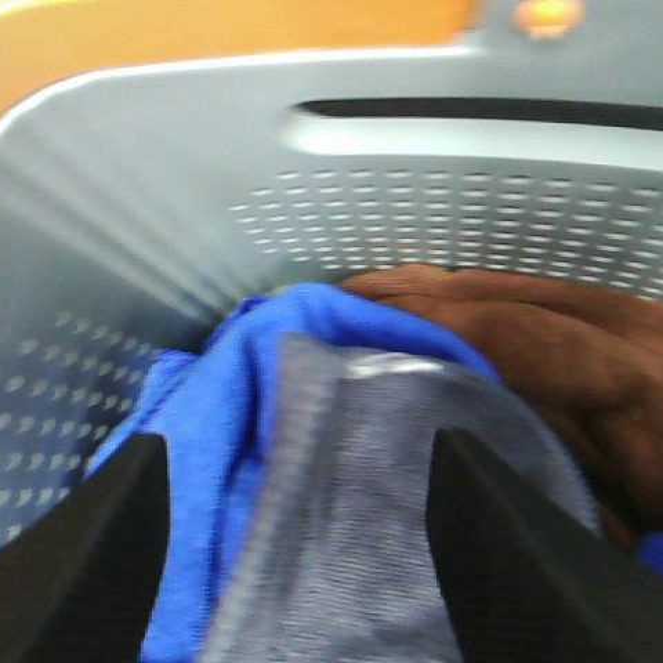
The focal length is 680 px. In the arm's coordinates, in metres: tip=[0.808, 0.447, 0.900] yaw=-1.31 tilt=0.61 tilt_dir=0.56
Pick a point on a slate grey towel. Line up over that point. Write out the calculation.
Slate grey towel: pixel (369, 511)
Where the gripper would land: (342, 471)
Error right in the image ~ 0.007 m
Error up in the image ~ -0.011 m
Image right, in the arm's axes = (cos(yaw), sin(yaw)) = (cos(-1.31), sin(-1.31)) = (0.258, -0.966)
Image up, in the arm's axes = (-sin(yaw), cos(yaw)) = (0.966, 0.258)
Move = error right * image right + error up * image up = 0.007 * (0.258, -0.966) + (-0.011) * (0.966, 0.258) = (-0.009, -0.010) m
Goal = tip + move = (0.808, 0.447) + (-0.009, -0.010) = (0.799, 0.437) m
Length of the move = sqrt((-0.009)**2 + (-0.010)**2) = 0.013 m
Lined up before moving (within 0.02 m)? 0.013 < 0.02, so yes
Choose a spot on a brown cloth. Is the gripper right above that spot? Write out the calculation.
Brown cloth: pixel (575, 358)
Where the gripper would land: (342, 471)
Error right in the image ~ 0.070 m
Error up in the image ~ 0.035 m
Image right, in the arm's axes = (cos(yaw), sin(yaw)) = (cos(-1.31), sin(-1.31)) = (0.258, -0.966)
Image up, in the arm's axes = (-sin(yaw), cos(yaw)) = (0.966, 0.258)
Move = error right * image right + error up * image up = 0.070 * (0.258, -0.966) + 0.035 * (0.966, 0.258) = (0.052, -0.059) m
Goal = tip + move = (0.808, 0.447) + (0.052, -0.059) = (0.860, 0.388) m
Length of the move = sqrt(0.052**2 + (-0.059)**2) = 0.079 m
Lined up (within 0.02 m)? 0.079 >= 0.02, so no
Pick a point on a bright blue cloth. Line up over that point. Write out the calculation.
Bright blue cloth: pixel (258, 347)
Where the gripper would land: (342, 471)
Error right in the image ~ -0.025 m
Error up in the image ~ 0.036 m
Image right, in the arm's axes = (cos(yaw), sin(yaw)) = (cos(-1.31), sin(-1.31)) = (0.258, -0.966)
Image up, in the arm's axes = (-sin(yaw), cos(yaw)) = (0.966, 0.258)
Move = error right * image right + error up * image up = -0.025 * (0.258, -0.966) + 0.036 * (0.966, 0.258) = (0.028, 0.033) m
Goal = tip + move = (0.808, 0.447) + (0.028, 0.033) = (0.836, 0.480) m
Length of the move = sqrt(0.028**2 + 0.033**2) = 0.043 m
Lined up before moving (within 0.02 m)? 0.043 >= 0.02, so no
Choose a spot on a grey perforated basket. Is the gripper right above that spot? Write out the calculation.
Grey perforated basket: pixel (134, 207)
Where the gripper would land: (342, 471)
Error right in the image ~ -0.052 m
Error up in the image ~ 0.069 m
Image right, in the arm's axes = (cos(yaw), sin(yaw)) = (cos(-1.31), sin(-1.31)) = (0.258, -0.966)
Image up, in the arm's axes = (-sin(yaw), cos(yaw)) = (0.966, 0.258)
Move = error right * image right + error up * image up = -0.052 * (0.258, -0.966) + 0.069 * (0.966, 0.258) = (0.053, 0.068) m
Goal = tip + move = (0.808, 0.447) + (0.053, 0.068) = (0.861, 0.515) m
Length of the move = sqrt(0.053**2 + 0.068**2) = 0.086 m
Lined up (within 0.02 m)? 0.086 >= 0.02, so no
